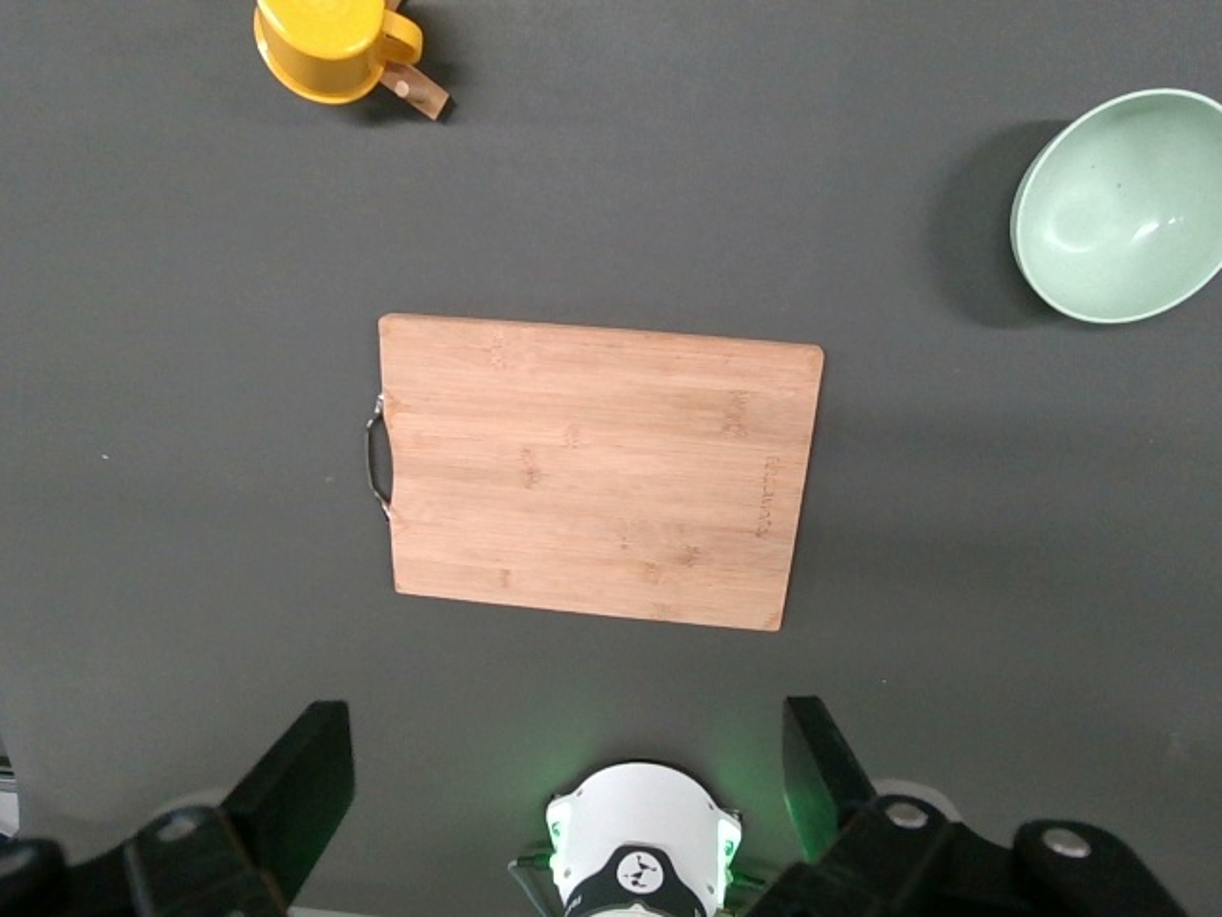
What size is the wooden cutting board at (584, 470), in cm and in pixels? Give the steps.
Real span ~ 32.5 cm
Edge pixels: (392, 454), (803, 489)
Apparent span = sqrt((803 - 392)**2 + (489 - 454)**2) = 412 px
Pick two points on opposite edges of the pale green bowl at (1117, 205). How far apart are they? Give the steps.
Real span ~ 13.4 cm
Edge pixels: (1116, 100), (1116, 321)
Apparent span = 321 - 100 = 221 px
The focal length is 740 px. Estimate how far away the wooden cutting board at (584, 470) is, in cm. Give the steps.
Distance from the camera = focal length * real span / apparent span = 740 * 32.5 / 412 = 58.4 cm
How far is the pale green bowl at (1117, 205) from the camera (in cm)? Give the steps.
Distance from the camera = focal length * real span / apparent span = 740 * 13.4 / 221 = 44.9 cm
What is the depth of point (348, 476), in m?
0.613
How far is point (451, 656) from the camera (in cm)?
66.7
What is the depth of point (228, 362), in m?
0.587
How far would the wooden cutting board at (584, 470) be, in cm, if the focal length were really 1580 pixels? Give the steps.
Distance from the camera = focal length * real span / apparent span = 1580 * 32.5 / 412 = 124.6 cm
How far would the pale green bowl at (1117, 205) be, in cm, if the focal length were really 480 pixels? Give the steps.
Distance from the camera = focal length * real span / apparent span = 480 * 13.4 / 221 = 29.1 cm
